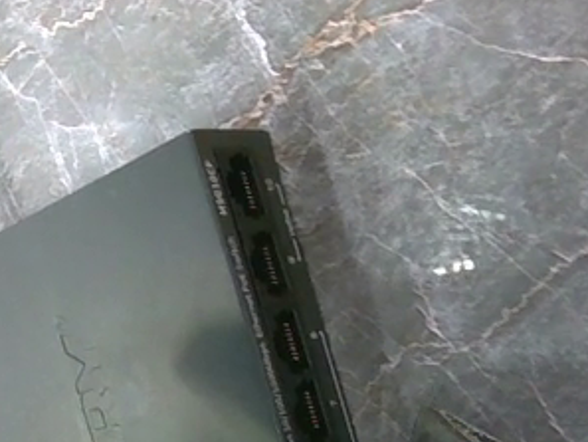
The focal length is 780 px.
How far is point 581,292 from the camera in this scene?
0.135 meters

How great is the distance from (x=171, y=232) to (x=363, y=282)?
0.040 metres

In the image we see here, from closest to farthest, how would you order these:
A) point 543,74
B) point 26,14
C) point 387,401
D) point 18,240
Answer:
point 543,74, point 387,401, point 18,240, point 26,14

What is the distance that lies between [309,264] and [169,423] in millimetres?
45

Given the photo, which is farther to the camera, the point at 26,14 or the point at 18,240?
the point at 26,14

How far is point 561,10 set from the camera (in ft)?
0.442

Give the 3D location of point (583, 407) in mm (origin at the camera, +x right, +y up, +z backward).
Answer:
(50, -32, -136)

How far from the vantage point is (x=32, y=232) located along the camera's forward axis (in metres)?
0.177

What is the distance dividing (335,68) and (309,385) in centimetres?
6.2

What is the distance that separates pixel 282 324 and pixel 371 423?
28 millimetres

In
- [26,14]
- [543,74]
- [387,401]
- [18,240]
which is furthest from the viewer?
[26,14]

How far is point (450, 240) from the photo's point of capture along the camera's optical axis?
14.7 centimetres

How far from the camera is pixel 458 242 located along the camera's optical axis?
0.481 feet

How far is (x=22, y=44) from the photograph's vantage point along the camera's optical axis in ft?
0.688

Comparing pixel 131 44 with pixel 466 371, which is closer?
pixel 466 371

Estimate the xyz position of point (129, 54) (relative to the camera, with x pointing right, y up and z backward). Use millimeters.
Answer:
(-40, 39, -188)

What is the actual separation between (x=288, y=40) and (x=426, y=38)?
3.0 centimetres

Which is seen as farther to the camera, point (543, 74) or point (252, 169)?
point (252, 169)

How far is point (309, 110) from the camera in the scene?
6.36 inches

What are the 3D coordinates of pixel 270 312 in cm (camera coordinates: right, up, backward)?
(-0.5, -1.8, -15.0)

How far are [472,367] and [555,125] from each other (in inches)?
1.78

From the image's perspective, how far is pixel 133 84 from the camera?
0.617 ft

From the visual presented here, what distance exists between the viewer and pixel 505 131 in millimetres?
141
